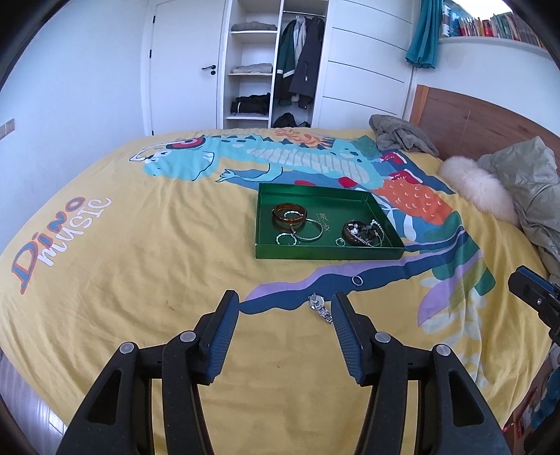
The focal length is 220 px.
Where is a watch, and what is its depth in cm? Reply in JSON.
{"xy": [320, 307], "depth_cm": 31.1}
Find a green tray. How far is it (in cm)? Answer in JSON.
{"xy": [329, 252], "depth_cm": 38.0}
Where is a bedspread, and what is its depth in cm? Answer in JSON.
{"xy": [139, 280], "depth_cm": 30.4}
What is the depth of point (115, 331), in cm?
22.4
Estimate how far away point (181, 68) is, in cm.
151.1
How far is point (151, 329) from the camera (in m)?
0.246
